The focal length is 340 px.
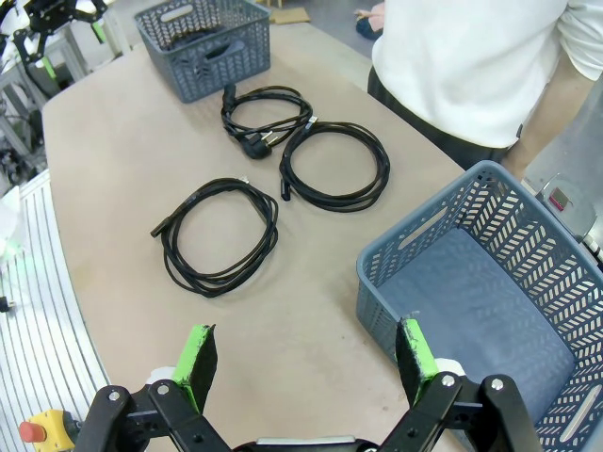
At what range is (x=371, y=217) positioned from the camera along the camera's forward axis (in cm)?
46.4

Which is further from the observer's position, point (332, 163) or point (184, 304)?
point (332, 163)

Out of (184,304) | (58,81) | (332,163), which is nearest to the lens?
(184,304)

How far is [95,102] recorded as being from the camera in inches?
25.37

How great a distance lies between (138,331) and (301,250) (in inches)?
9.45

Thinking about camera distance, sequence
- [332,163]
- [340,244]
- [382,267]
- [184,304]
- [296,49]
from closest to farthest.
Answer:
[382,267] → [184,304] → [340,244] → [332,163] → [296,49]

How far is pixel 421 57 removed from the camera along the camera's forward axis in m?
0.473

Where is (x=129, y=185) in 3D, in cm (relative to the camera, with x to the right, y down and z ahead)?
(-28.5, -7.9, 51.2)

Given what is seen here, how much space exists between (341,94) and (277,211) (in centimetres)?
29.6

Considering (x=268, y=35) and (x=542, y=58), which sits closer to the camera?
(x=542, y=58)

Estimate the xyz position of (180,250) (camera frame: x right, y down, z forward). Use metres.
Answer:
(-0.167, 0.025, 0.448)

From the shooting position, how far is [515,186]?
1.090 feet

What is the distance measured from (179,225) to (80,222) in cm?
19.3

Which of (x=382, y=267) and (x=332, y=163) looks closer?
(x=382, y=267)

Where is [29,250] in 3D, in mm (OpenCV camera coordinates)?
(-643, 42, 622)

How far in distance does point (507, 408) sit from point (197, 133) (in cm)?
58.9

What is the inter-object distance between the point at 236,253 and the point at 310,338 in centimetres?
14.8

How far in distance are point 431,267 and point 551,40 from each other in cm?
39.0

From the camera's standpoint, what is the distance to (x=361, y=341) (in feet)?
1.244

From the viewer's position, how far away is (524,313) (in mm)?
377

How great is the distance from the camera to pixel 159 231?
0.443 m

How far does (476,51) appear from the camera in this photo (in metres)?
0.401

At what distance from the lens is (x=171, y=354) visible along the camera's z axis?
1.237 ft
